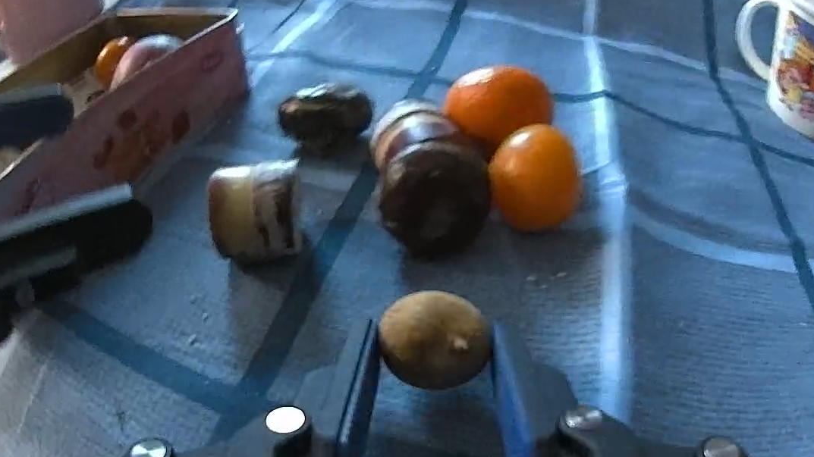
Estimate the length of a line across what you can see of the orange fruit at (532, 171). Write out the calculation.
Actual size ~ 3.8 cm
Edges: (521, 129), (547, 228)
Size in pixels = sqrt((547 - 521)**2 + (228 - 129)**2) = 102 px
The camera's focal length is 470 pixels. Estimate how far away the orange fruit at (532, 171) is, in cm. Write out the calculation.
Distance from the camera = focal length * actual size / size in pixels = 470 * 3.8 / 102 = 17.5 cm
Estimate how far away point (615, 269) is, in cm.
15.2
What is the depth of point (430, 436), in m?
0.116
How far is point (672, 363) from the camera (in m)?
0.130
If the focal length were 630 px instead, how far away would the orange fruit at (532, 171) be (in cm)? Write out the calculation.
Distance from the camera = focal length * actual size / size in pixels = 630 * 3.8 / 102 = 23.5 cm
